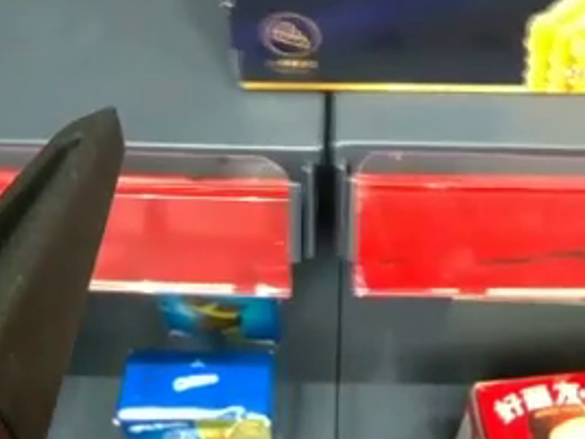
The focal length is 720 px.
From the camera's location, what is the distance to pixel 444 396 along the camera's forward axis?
574 millimetres

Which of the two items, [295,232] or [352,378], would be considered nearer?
[295,232]

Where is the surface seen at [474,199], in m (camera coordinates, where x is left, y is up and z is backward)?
(-0.054, 0.006, -0.207)

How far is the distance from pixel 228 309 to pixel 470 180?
1.256 feet

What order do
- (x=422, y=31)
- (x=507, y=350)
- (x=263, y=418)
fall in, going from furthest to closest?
(x=507, y=350), (x=263, y=418), (x=422, y=31)

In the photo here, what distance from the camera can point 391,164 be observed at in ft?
0.683

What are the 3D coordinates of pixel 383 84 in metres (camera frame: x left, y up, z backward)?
(-0.029, 0.043, -0.221)

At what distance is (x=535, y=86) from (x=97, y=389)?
0.482 m

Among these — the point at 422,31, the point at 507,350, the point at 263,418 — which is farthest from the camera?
the point at 507,350

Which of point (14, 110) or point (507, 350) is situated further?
point (507, 350)

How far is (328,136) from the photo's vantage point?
22.0 centimetres

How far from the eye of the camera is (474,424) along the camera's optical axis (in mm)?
475

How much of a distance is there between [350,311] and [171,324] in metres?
0.148

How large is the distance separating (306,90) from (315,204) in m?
0.037

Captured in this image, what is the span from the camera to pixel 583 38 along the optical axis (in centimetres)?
19.9

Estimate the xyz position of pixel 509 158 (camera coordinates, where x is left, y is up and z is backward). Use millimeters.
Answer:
(-64, 18, -205)

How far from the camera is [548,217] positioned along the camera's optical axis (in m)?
0.207

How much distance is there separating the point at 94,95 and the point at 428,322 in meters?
0.434

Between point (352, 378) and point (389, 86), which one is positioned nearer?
point (389, 86)

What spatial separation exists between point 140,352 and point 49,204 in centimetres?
39.7

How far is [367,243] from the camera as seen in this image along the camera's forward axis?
0.714 feet

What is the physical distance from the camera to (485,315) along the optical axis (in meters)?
0.601

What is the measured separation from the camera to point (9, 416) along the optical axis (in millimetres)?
85
